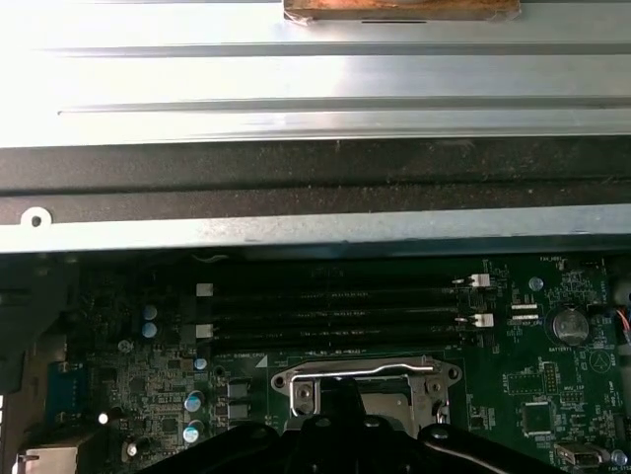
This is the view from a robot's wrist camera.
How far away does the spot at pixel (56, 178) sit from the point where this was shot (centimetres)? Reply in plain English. It's 6.7 centimetres away.
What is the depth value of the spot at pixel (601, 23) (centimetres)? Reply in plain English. It's about 26.6 centimetres away.
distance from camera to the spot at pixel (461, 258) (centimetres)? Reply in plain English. Around 22.0 centimetres.
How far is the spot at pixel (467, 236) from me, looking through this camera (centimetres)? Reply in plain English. That's 7.1 centimetres.
